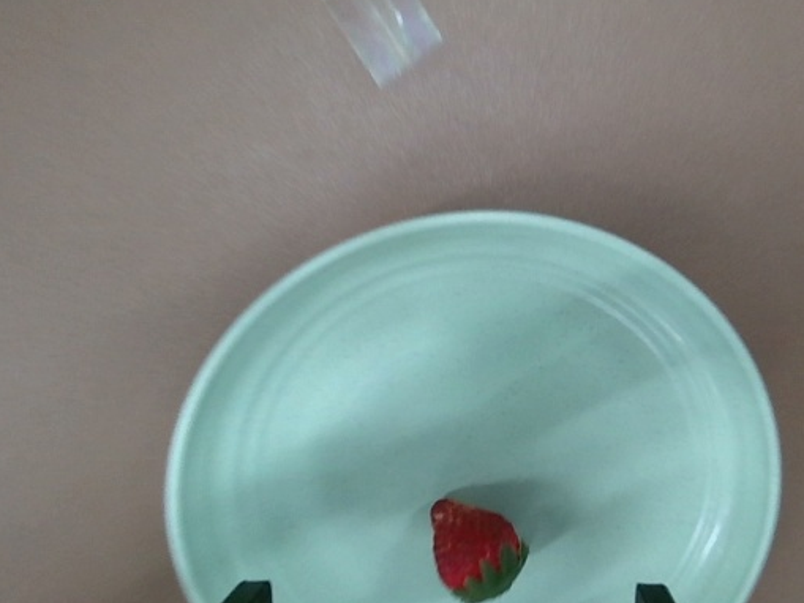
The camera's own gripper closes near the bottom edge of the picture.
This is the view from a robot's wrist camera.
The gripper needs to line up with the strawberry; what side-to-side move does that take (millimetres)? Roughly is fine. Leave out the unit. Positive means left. -5
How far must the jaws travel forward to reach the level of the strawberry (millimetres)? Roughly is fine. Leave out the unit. 36
